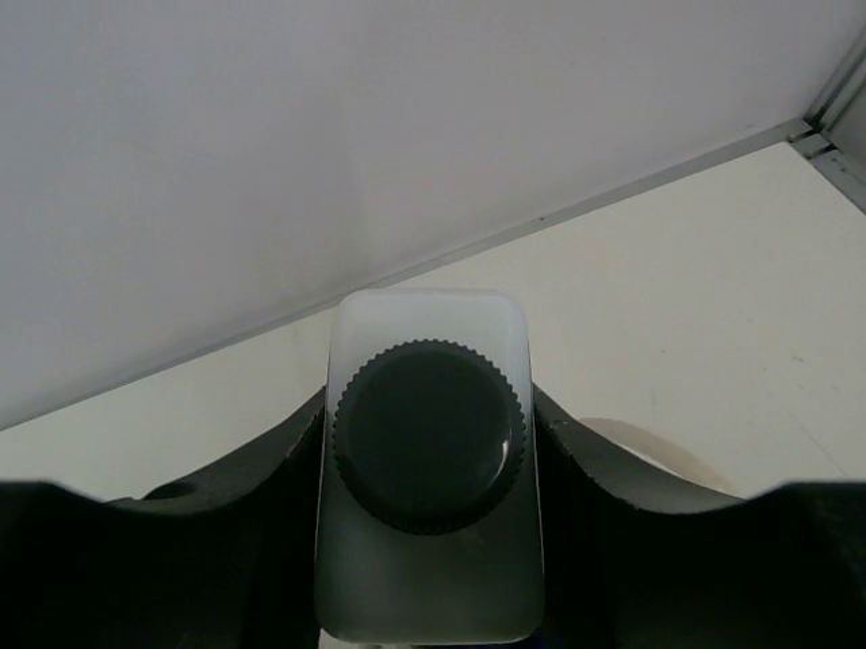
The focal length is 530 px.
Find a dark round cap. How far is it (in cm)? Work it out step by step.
Location: (428, 440)
Edge pixels: (360, 369), (495, 504)
Size in the image = √((495 - 360)² + (504 - 369)²) = 191 px
True size ≈ 3.2 cm
Distance from the camera = focal length × true size / size in the image = 530 × 3.2 / 191 = 8.9 cm
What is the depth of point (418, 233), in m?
0.512
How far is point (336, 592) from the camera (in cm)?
9.8
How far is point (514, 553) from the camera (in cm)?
10.0
